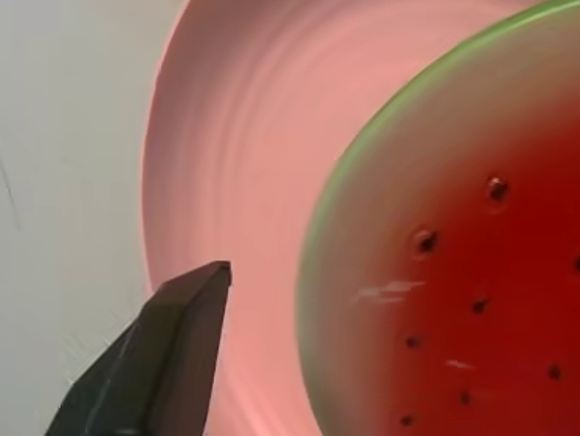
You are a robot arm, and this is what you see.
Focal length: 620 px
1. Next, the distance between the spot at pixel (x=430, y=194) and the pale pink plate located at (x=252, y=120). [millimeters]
about 97 mm
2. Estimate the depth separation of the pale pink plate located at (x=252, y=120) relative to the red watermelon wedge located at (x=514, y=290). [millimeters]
about 87 mm
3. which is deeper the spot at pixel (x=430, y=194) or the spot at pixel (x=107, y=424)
the spot at pixel (x=430, y=194)
